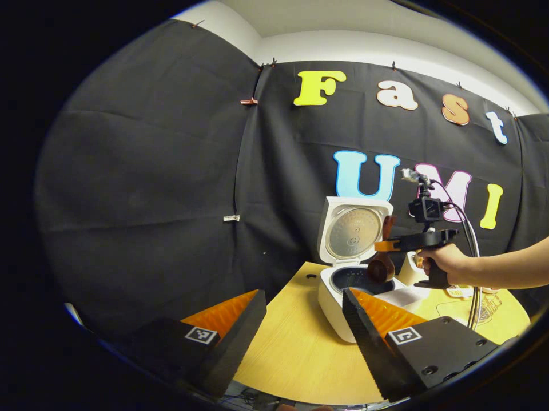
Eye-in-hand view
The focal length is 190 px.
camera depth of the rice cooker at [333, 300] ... 15.2 in
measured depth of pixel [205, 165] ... 29.1 in
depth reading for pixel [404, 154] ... 26.9 in
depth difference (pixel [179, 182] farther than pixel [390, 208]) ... 6.2 in
